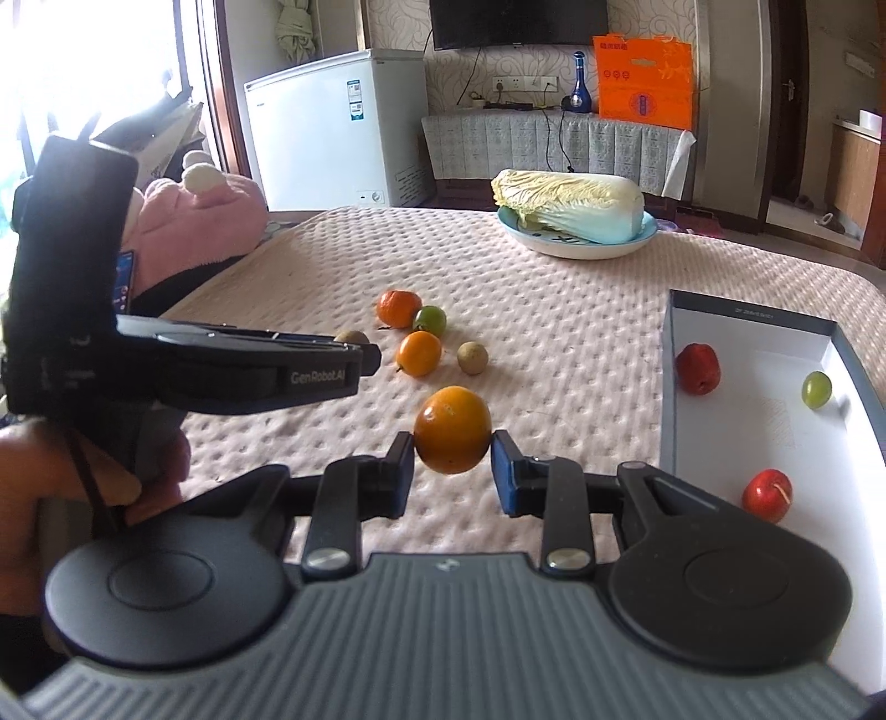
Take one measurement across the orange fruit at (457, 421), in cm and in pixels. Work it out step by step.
Physical size ≈ 3.0 cm
Edges: (433, 470), (472, 392)
Apparent size = √((472 − 433)² + (470 − 392)²) = 87 px
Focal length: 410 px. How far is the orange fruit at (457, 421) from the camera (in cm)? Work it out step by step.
Distance from the camera = focal length × physical size / apparent size = 410 × 3.0 / 87 = 14.1 cm
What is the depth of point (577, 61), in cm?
152.5
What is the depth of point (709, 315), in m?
0.289
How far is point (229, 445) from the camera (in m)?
0.253
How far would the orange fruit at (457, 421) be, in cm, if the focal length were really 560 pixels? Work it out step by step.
Distance from the camera = focal length × physical size / apparent size = 560 × 3.0 / 87 = 19.3 cm
